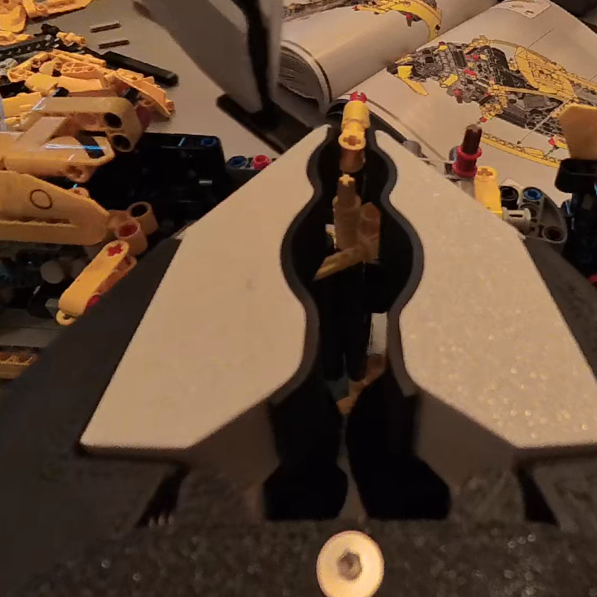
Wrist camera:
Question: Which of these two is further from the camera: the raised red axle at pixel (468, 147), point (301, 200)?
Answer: The raised red axle at pixel (468, 147)

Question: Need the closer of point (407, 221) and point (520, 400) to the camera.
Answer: Point (520, 400)

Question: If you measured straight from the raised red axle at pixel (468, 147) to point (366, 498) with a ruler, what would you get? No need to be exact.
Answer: 13 cm

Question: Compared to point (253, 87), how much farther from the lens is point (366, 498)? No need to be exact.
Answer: 6 cm

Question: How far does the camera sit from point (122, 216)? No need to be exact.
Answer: 17 cm

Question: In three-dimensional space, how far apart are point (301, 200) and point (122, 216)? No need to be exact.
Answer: 8 cm

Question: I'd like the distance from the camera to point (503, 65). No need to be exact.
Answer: 32 cm

